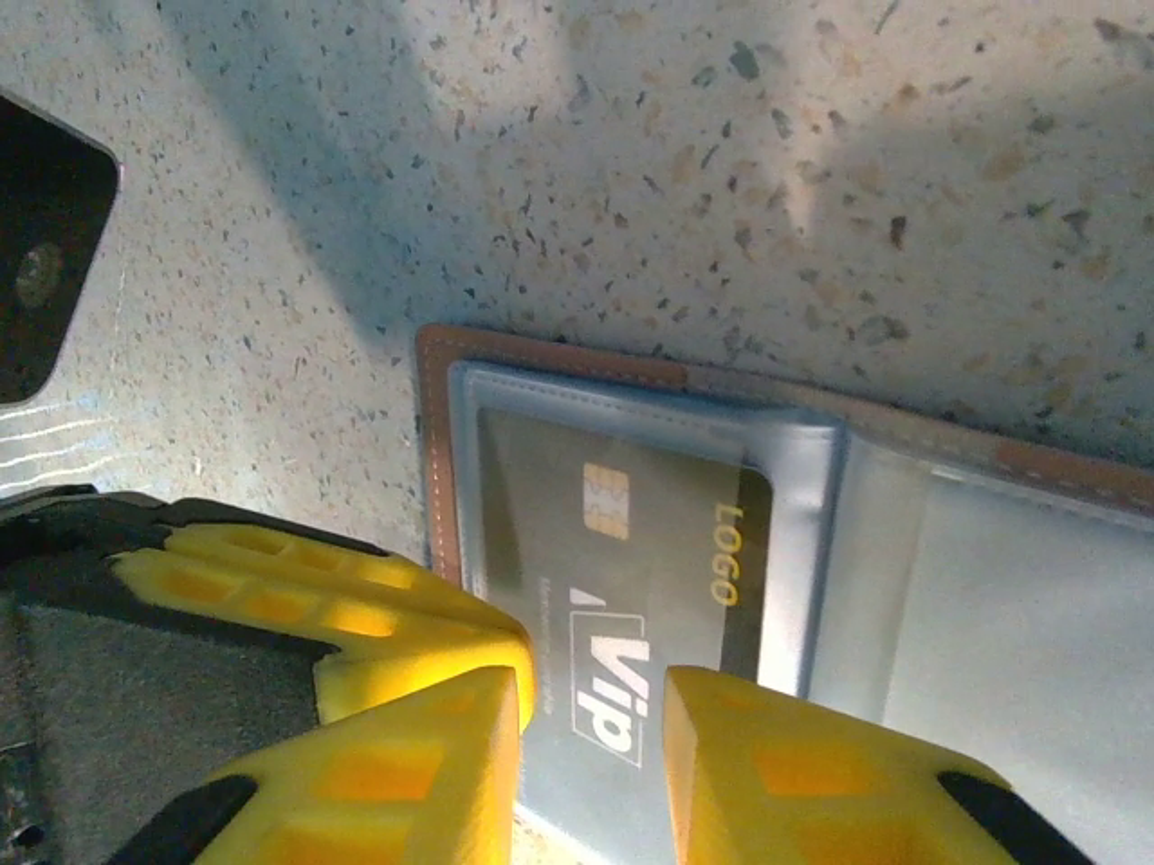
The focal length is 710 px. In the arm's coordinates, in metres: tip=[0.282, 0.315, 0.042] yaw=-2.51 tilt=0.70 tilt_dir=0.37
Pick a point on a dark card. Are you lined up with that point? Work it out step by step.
Dark card: at (668, 559)
Spot straight below the gripper: (663, 642)
Gap right in the picture ≈ 0.001 m
Gap up in the picture ≈ 0.014 m
Picture right, in the arm's axes = (cos(yaw), sin(yaw)) = (cos(-2.51), sin(-2.51)) = (-0.807, -0.590)
Picture up, in the arm's axes = (-sin(yaw), cos(yaw)) = (0.590, -0.807)
Move = gap right · picture right + gap up · picture up = 0.001 · (-0.807, -0.590) + 0.014 · (0.590, -0.807) = (0.007, -0.012) m
Goal = tip + move = (0.282, 0.315) + (0.007, -0.012) = (0.289, 0.303) m
Distance to move = √(0.007² + (-0.012)²) = 0.014 m
Lined up (within 0.02 m)? 0.014 < 0.02, so yes
